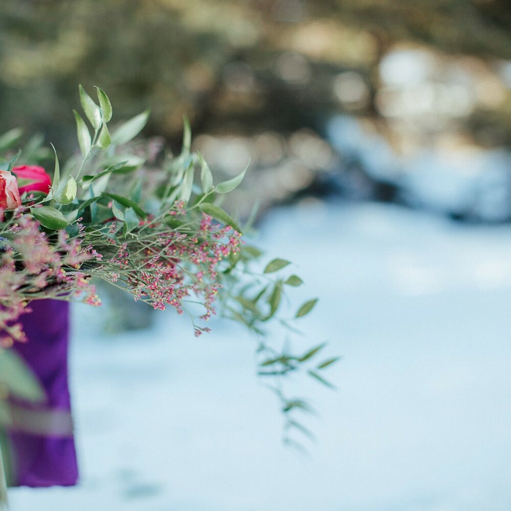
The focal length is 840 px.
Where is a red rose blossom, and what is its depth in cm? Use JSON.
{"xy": [34, 177], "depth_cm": 91.6}
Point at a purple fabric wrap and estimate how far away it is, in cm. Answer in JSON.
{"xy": [47, 434], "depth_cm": 100.2}
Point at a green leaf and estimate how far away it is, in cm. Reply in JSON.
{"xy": [97, 176], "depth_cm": 86.8}
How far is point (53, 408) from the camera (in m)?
1.01
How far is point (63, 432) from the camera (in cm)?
100.7
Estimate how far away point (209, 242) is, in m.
0.90
